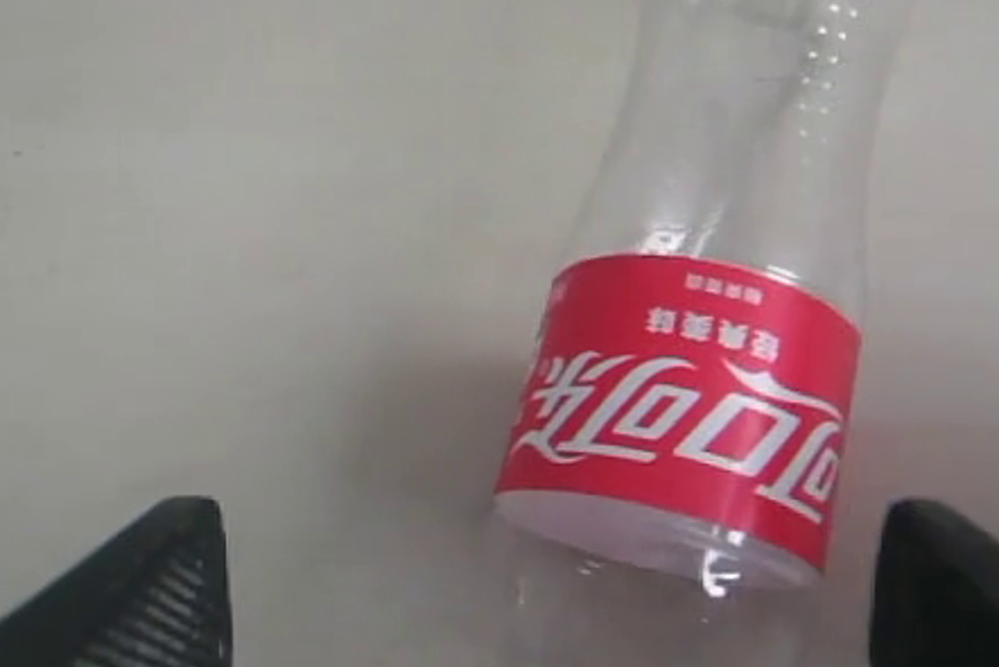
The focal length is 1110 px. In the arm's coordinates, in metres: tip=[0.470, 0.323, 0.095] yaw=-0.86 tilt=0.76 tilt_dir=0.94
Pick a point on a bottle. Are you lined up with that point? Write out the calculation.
Bottle: pixel (670, 471)
Where the gripper would land, going straight down: (668, 650)
Error right in the picture: about 0.007 m
Error up in the picture: about 0.025 m
Picture right, in the arm's axes = (cos(yaw), sin(yaw)) = (cos(-0.86), sin(-0.86)) = (0.652, -0.758)
Picture up, in the arm's axes = (-sin(yaw), cos(yaw)) = (0.758, 0.652)
Move = error right * picture right + error up * picture up = 0.007 * (0.652, -0.758) + 0.025 * (0.758, 0.652) = (0.024, 0.011) m
Target = tip + move = (0.470, 0.323) + (0.024, 0.011) = (0.494, 0.334) m
Length of the move = sqrt(0.024^2 + 0.011^2) = 0.026 m
Lined up (within 0.02 m)? 0.026 >= 0.02, so no
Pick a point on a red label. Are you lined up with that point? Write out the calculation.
Red label: pixel (690, 387)
Where the gripper would land, going straight down: (668, 650)
Error right in the picture: about 0.010 m
Error up in the picture: about 0.039 m
Picture right, in the arm's axes = (cos(yaw), sin(yaw)) = (cos(-0.86), sin(-0.86)) = (0.652, -0.758)
Picture up, in the arm's axes = (-sin(yaw), cos(yaw)) = (0.758, 0.652)
Move = error right * picture right + error up * picture up = 0.010 * (0.652, -0.758) + 0.039 * (0.758, 0.652) = (0.036, 0.018) m
Target = tip + move = (0.470, 0.323) + (0.036, 0.018) = (0.506, 0.341) m
Length of the move = sqrt(0.036^2 + 0.018^2) = 0.040 m
Lined up (within 0.02 m)? 0.040 >= 0.02, so no
